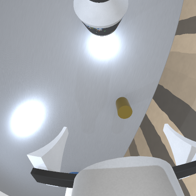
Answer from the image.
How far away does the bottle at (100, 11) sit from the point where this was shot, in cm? 10.2
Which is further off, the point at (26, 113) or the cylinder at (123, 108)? point at (26, 113)
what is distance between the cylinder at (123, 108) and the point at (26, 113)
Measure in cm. 25.3
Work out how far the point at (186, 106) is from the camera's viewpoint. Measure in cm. 53.5
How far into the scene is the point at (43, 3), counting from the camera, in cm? 19.4
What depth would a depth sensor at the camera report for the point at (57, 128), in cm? 30.4
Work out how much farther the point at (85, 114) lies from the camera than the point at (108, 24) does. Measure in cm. 16.3
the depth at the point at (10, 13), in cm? 19.7
